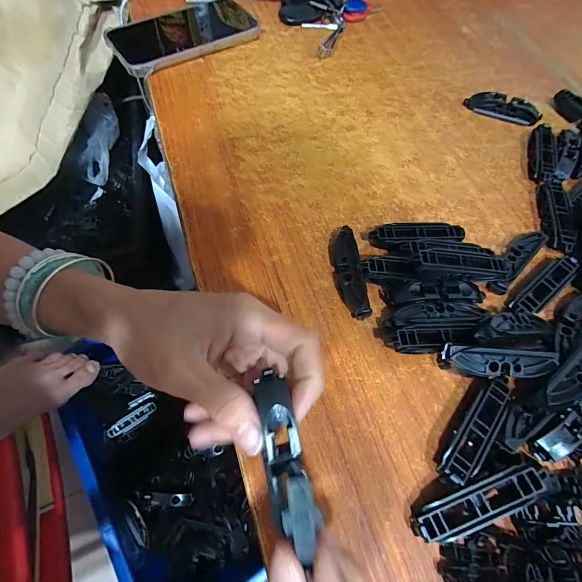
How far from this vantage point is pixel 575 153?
0.333m

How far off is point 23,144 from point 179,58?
447mm

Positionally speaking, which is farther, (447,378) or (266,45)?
(266,45)

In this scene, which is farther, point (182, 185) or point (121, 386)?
point (121, 386)

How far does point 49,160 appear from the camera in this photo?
61.3 centimetres

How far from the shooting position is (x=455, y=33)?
443 mm

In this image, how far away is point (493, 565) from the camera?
18.7 cm

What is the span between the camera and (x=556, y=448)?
0.214 metres

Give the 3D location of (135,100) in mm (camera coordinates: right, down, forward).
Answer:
(-359, -439, 773)

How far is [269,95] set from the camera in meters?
0.370

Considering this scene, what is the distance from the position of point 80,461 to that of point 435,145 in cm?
59.2

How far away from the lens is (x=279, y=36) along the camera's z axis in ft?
1.377

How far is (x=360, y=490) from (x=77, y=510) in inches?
28.77

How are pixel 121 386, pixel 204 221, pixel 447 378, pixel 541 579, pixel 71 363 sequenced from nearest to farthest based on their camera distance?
pixel 541 579 → pixel 447 378 → pixel 204 221 → pixel 71 363 → pixel 121 386

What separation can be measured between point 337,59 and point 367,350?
0.356 m

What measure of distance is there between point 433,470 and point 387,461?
0.097ft

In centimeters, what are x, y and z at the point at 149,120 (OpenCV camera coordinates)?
(-24.7, -29.9, 58.6)

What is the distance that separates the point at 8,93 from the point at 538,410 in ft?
2.845

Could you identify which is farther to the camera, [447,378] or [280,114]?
[280,114]

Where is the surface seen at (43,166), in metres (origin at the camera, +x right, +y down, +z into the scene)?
(-0.455, -0.229, 0.616)

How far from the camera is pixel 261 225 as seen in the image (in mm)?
291

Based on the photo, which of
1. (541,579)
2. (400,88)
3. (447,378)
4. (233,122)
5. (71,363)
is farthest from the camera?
(71,363)

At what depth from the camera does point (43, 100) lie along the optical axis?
0.607 metres
